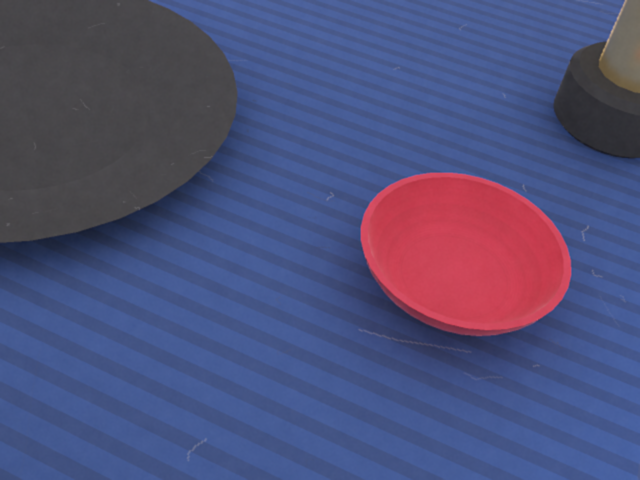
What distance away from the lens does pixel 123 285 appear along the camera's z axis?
311mm

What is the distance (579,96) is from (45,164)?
0.902ft

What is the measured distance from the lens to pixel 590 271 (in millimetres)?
345

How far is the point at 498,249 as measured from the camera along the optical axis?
340 millimetres

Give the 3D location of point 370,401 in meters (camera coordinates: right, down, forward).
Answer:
(0.019, 0.062, 0.285)

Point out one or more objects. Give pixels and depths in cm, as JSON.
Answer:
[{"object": "bowl", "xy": [464, 253], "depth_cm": 33.9}]

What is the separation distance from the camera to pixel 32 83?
391 mm

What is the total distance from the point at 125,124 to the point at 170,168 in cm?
5.2

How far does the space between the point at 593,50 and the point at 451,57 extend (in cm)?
8.4

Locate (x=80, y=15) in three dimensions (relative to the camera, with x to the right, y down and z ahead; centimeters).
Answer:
(-13.7, -12.9, 42.6)

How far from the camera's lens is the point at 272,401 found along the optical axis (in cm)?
28.1

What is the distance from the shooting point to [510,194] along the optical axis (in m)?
0.339

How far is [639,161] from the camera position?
0.406 meters

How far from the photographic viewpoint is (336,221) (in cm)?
35.0

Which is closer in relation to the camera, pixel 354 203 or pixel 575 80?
pixel 354 203

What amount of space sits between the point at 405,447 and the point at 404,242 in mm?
99

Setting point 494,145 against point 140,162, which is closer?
point 140,162

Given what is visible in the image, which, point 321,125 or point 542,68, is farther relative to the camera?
point 542,68
